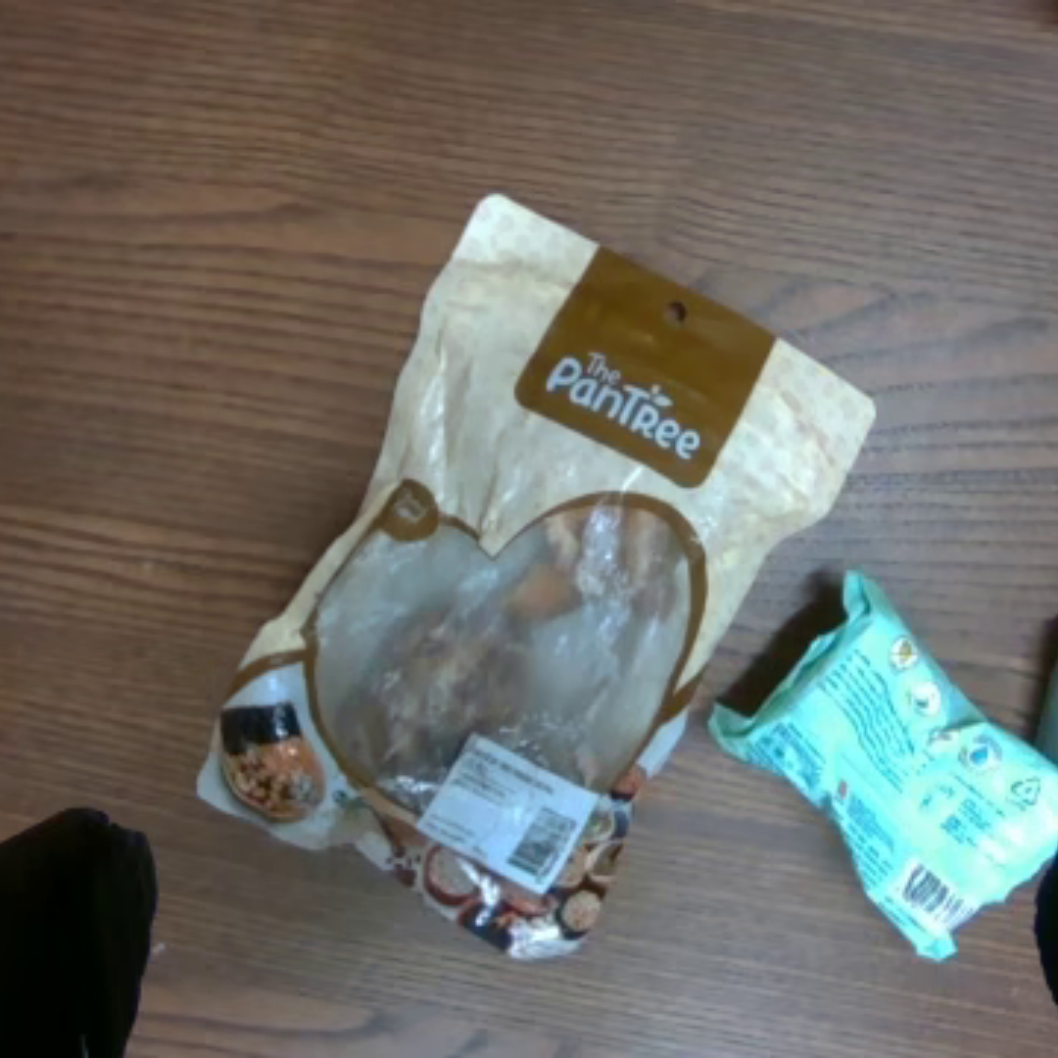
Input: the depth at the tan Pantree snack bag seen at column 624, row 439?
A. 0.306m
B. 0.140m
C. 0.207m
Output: A.
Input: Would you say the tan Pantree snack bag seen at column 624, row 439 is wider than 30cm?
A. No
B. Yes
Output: A.
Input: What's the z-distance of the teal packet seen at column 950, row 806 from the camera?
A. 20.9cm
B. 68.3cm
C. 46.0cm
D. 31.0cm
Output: D.
